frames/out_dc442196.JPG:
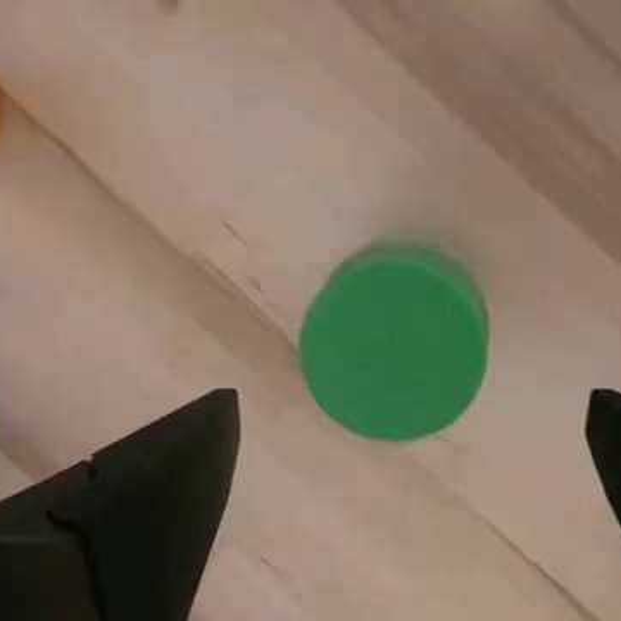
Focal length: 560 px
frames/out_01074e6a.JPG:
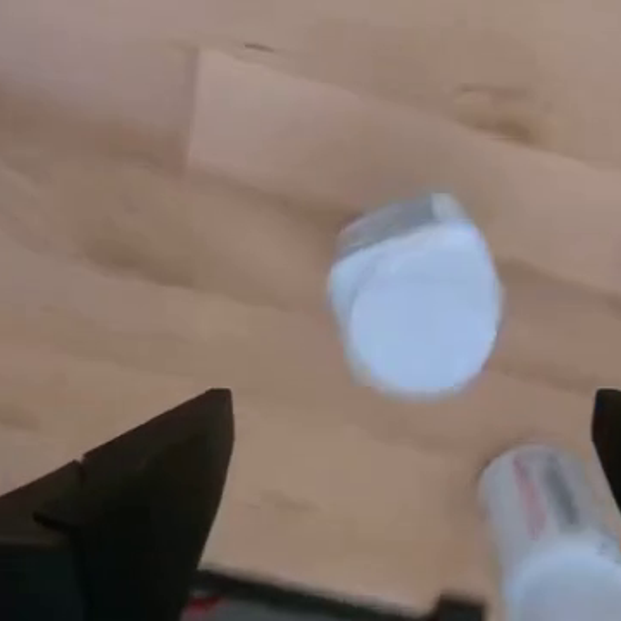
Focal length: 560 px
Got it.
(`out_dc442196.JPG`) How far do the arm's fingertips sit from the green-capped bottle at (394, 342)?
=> 2.3 centimetres.
